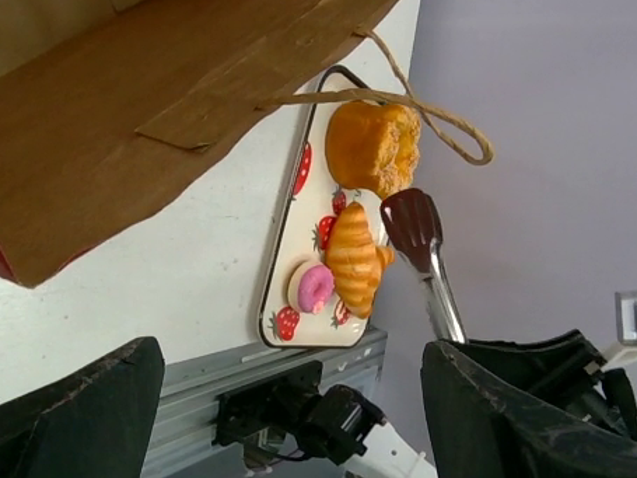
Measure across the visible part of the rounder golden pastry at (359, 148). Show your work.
True span: about 12.8 cm
Endpoints: (325, 146), (419, 154)
Span in the image = sqrt((419 - 325)^2 + (154 - 146)^2) = 94 px
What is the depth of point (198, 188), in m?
0.553
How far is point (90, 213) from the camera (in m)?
0.193
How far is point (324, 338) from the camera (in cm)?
79.7
